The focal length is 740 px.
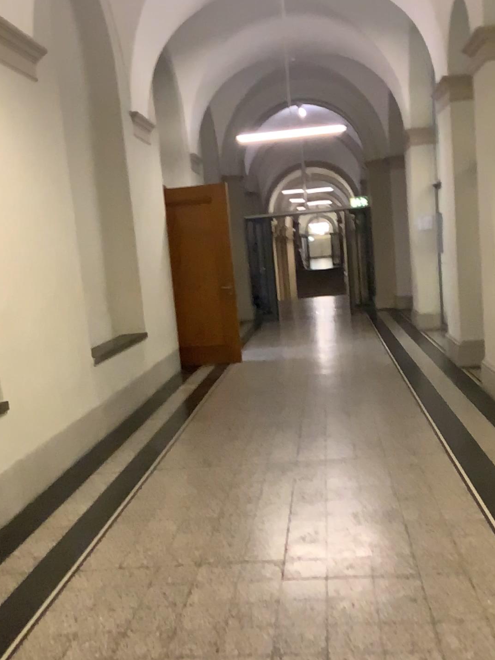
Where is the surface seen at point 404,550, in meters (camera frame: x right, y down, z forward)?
(0.73, 1.03, 3.44)

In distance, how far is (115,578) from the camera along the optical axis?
340 cm

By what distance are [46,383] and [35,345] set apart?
28 centimetres

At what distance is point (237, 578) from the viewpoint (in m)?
3.29

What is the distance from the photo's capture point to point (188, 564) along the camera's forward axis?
11.4ft

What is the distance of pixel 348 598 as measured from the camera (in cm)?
301

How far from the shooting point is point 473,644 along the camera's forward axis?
2.60m

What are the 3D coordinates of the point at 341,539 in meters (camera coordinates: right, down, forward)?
(0.46, 1.04, 3.62)

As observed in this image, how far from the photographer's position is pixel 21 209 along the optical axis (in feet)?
16.0

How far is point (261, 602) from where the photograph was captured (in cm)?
304

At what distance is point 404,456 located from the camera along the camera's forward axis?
4922mm

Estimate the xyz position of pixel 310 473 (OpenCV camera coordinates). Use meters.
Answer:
(0.40, 0.92, 4.71)

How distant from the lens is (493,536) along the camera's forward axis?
3.51 meters
